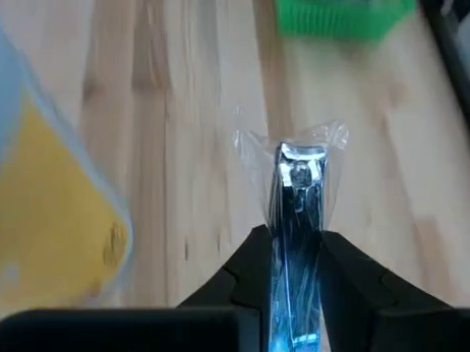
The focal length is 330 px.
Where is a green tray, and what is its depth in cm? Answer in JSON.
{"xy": [320, 18], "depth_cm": 35.4}
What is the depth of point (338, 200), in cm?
31.1
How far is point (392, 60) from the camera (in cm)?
39.3
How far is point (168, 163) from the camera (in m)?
0.30
